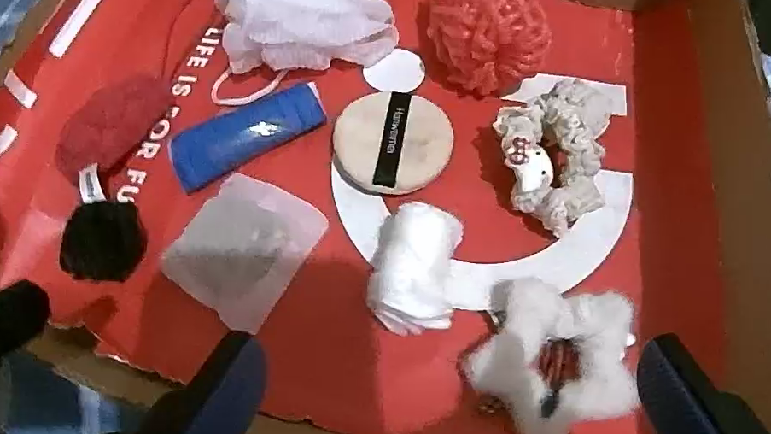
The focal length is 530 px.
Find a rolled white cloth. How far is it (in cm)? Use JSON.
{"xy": [412, 274], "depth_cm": 18.7}
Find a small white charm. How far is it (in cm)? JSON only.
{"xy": [534, 167], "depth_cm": 20.4}
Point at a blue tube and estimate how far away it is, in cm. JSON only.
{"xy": [248, 143], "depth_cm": 22.7}
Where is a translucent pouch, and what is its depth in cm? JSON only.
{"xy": [243, 249], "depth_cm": 20.3}
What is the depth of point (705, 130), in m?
0.213
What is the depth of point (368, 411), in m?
0.180
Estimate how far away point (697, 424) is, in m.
0.078
